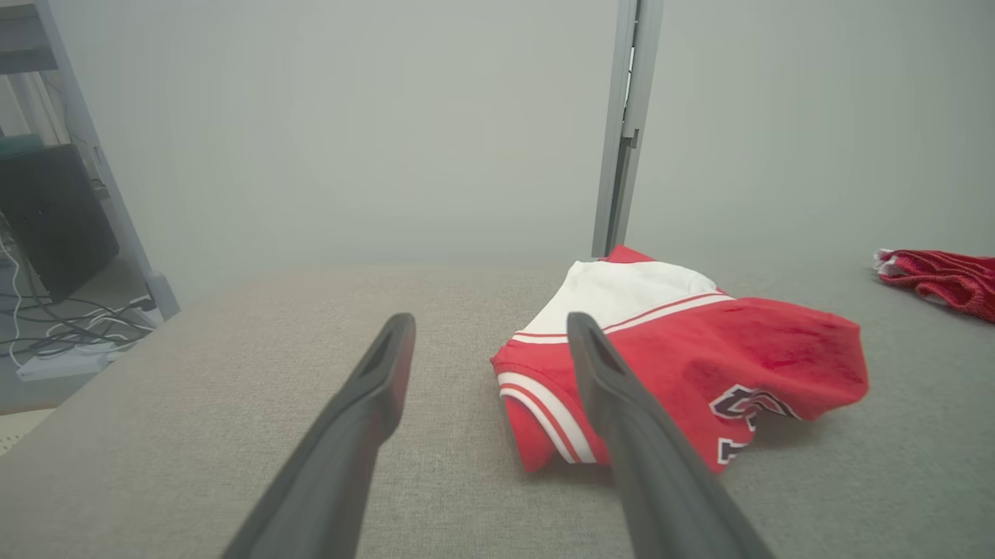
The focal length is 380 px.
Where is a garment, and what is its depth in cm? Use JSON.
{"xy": [699, 373], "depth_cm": 19.5}
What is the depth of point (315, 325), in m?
0.361
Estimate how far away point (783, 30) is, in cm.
62.2
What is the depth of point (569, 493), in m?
0.209
